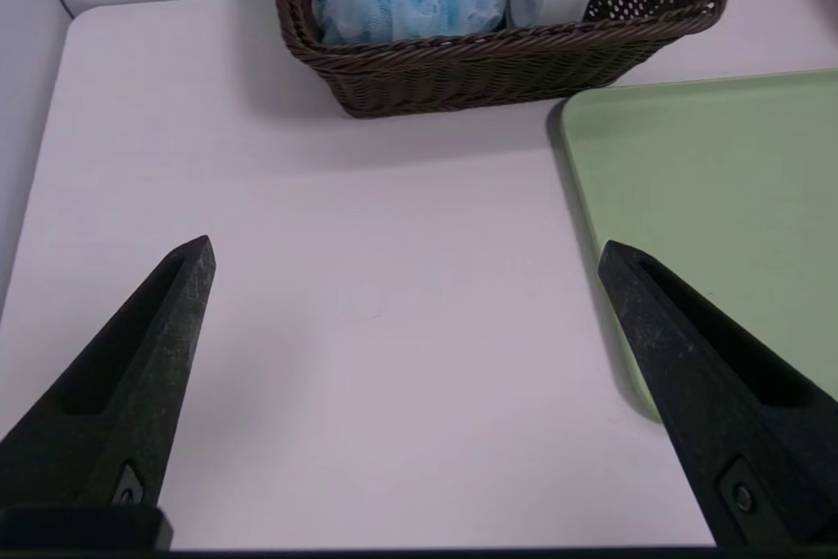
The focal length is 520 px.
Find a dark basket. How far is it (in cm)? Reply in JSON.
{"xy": [445, 73], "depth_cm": 36.5}
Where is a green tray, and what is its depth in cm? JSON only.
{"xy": [728, 168], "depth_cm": 39.2}
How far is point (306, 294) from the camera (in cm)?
36.8
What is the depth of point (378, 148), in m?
0.419
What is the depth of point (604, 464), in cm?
31.2
